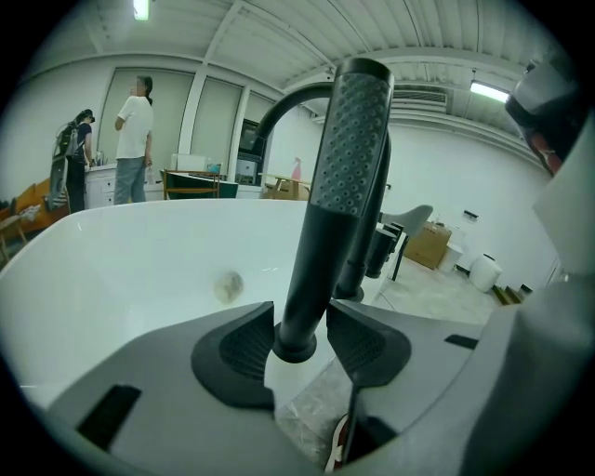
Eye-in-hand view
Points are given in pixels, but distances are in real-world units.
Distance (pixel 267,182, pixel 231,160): 3.1 ft
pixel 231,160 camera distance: 8.0 ft
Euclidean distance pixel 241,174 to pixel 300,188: 4.9 ft
